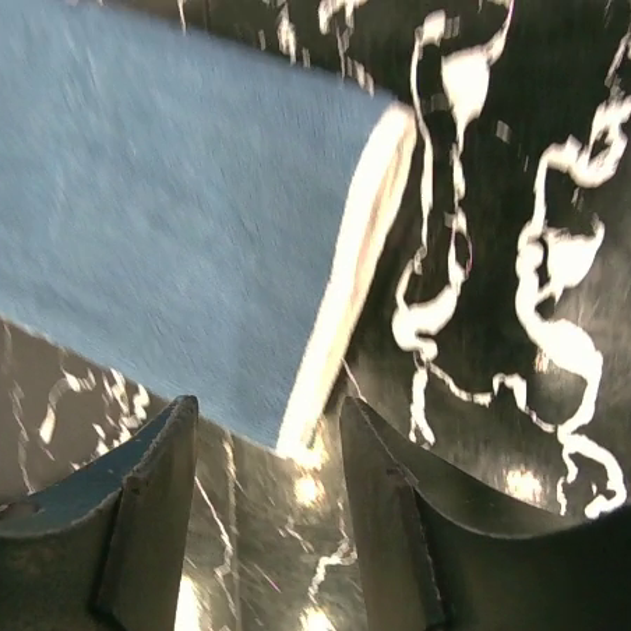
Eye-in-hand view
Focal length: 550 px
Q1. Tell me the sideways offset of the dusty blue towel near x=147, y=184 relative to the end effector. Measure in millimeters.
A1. It comes to 43 mm left.

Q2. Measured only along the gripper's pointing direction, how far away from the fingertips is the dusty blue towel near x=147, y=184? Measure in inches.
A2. Still 3.4 in.

